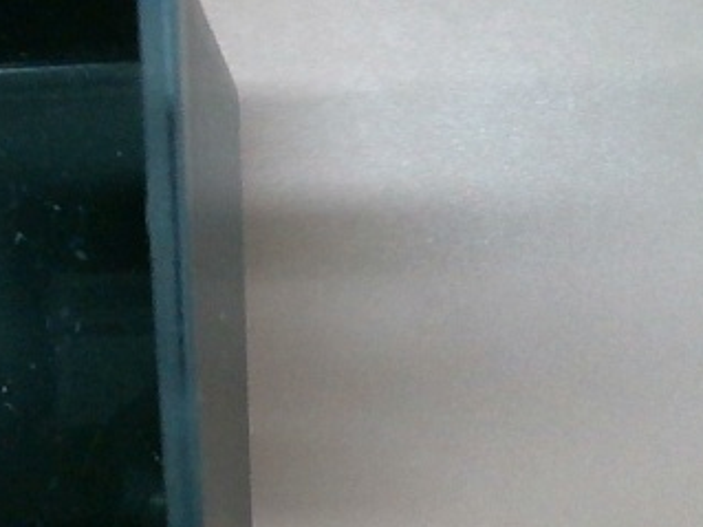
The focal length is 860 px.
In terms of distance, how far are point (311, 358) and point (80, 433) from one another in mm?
130

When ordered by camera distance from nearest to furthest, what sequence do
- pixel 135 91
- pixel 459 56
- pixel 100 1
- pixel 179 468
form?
pixel 179 468 < pixel 100 1 < pixel 135 91 < pixel 459 56

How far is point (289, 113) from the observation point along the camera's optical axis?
0.30m

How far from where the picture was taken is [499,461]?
12.18 inches

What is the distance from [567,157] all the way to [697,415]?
102 mm

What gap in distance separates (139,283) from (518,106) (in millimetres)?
166

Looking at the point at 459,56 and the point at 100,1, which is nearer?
the point at 100,1

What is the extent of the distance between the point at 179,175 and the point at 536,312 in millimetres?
237

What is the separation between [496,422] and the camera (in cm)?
30.8

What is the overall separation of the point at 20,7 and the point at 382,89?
0.17 m

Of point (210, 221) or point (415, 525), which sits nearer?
point (210, 221)

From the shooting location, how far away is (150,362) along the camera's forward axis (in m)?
0.18

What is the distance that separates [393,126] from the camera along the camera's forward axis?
11.73 inches

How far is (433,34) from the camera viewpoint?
0.29 m

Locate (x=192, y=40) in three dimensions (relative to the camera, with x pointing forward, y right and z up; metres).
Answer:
(0.090, -0.017, 0.023)

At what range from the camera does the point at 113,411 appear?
0.601 ft

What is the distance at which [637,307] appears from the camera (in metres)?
0.30

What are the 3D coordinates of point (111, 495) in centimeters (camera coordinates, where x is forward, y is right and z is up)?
(18.4, -5.4, -5.2)

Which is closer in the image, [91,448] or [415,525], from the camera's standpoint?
[91,448]

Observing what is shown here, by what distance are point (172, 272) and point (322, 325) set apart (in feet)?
0.72

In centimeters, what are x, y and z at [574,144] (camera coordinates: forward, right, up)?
(29.9, 7.5, 4.0)

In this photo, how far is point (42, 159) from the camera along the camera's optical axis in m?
0.18

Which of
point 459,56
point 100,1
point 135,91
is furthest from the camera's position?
point 459,56
